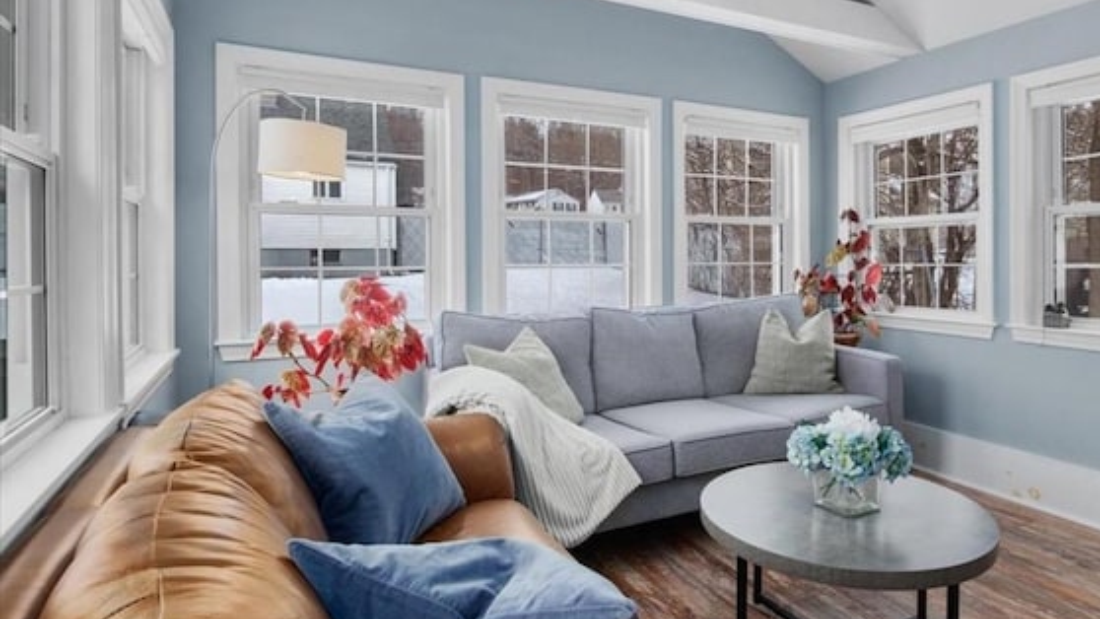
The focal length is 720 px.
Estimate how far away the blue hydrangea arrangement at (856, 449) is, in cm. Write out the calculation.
Opposite edges: (792, 431), (912, 463)
Real span ~ 34.9 cm
Span in pixels = sqrt((912 - 792)**2 + (463 - 431)**2) = 124 px
Distance = focal length * real span / span in pixels = 720 * 34.9 / 124 = 202.6 cm
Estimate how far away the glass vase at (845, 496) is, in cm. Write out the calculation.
Opposite edges: (812, 492), (880, 499)
Real span ~ 19.6 cm
Span in pixels = sqrt((880 - 812)**2 + (499 - 492)**2) = 68 px
Distance = focal length * real span / span in pixels = 720 * 19.6 / 68 = 207.5 cm
